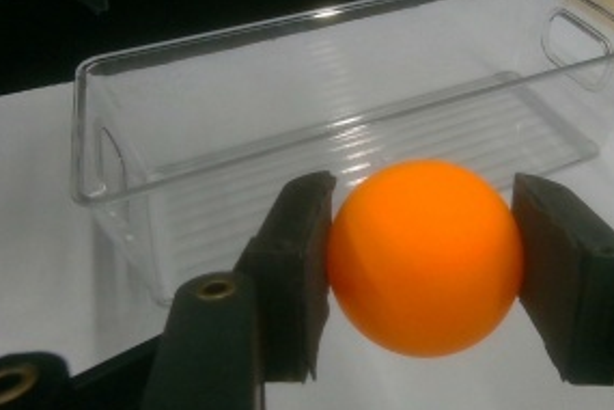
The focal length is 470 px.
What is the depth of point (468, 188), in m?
0.078
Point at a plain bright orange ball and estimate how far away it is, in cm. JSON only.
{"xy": [425, 242], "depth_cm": 7.0}
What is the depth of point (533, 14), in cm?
29.9
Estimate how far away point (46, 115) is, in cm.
30.4
